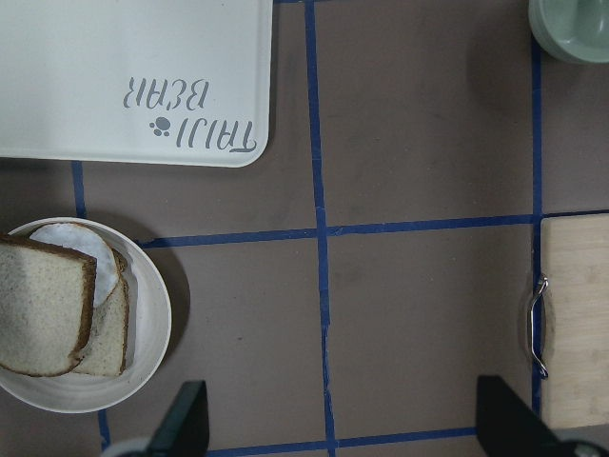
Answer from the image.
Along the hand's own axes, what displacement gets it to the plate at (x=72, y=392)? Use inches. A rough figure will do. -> The gripper should go 10 inches left, 6 inches down and 11 inches forward.
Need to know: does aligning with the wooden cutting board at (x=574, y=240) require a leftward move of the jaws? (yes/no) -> No.
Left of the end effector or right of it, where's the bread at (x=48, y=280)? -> Left for the bread at (x=48, y=280).
